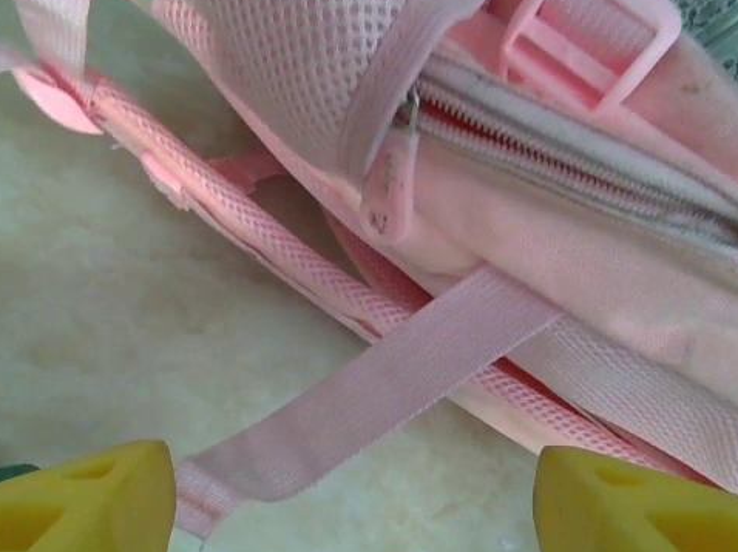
Find the depth of the spot at (403, 532). Tell me briefly.
Along the camera's viewing axis, the spot at (403, 532) is 32.3 centimetres out.
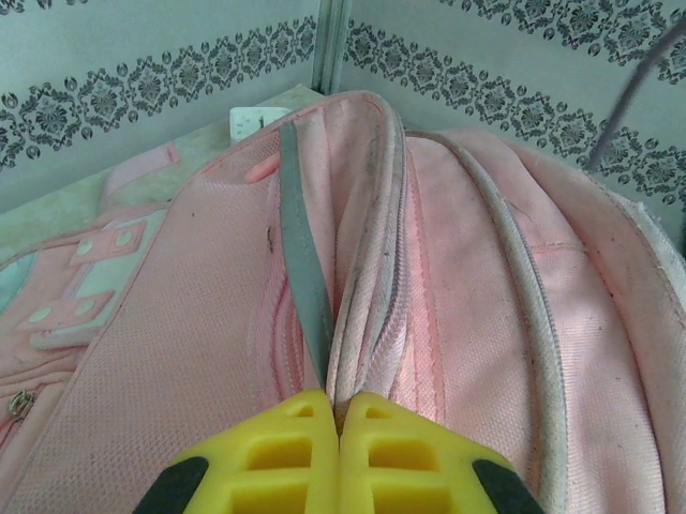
Find the depth of the spot at (321, 410). Tell me briefly.
Along the camera's viewing axis, the spot at (321, 410) is 8.0 centimetres out.
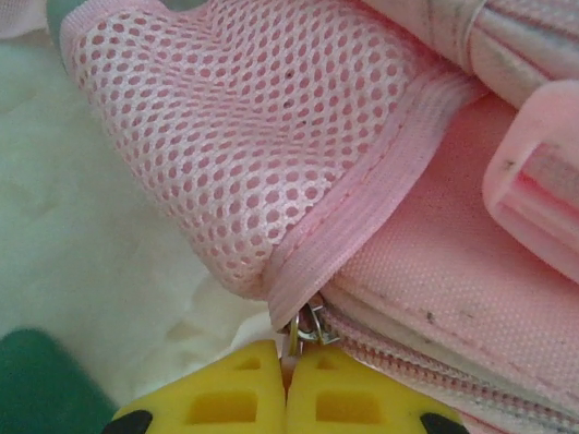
Find the depth of the spot at (312, 63). Tell me briefly.
Along the camera's viewing axis, the spot at (312, 63) is 8.3 centimetres out.
